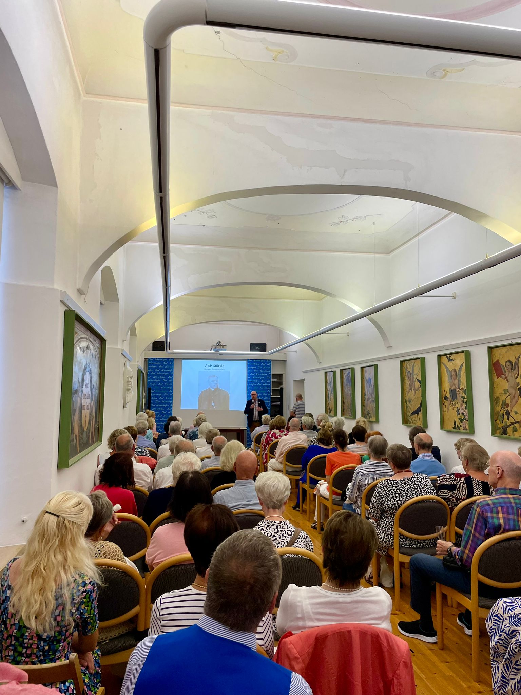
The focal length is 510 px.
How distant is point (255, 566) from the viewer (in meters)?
1.27

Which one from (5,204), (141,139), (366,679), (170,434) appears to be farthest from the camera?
(170,434)

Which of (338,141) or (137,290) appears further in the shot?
(137,290)

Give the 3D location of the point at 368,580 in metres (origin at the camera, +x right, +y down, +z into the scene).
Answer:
(0.91, 1.96, 4.27)

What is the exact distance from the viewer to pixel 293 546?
8.28 feet

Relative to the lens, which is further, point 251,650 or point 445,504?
point 445,504

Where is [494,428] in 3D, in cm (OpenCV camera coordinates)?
(264, 91, 571)

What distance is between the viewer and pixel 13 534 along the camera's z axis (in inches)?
115

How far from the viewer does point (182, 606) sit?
67.9 inches

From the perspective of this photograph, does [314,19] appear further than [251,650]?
Yes

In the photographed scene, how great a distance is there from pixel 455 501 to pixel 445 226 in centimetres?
421

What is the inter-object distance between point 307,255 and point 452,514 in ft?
19.0

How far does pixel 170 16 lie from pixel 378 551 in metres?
3.71

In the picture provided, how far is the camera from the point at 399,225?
297 inches

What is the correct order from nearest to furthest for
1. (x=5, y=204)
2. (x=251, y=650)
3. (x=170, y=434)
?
1. (x=251, y=650)
2. (x=5, y=204)
3. (x=170, y=434)

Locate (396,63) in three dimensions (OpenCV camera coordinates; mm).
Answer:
(1005, -2099, 3744)

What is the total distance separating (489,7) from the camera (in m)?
3.05

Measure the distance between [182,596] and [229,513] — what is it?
1.18ft

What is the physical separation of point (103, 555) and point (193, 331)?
14847mm

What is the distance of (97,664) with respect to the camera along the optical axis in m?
1.95

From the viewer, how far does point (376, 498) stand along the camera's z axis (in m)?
3.89

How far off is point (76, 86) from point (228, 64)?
3.79 feet

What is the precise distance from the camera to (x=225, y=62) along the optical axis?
12.8 ft
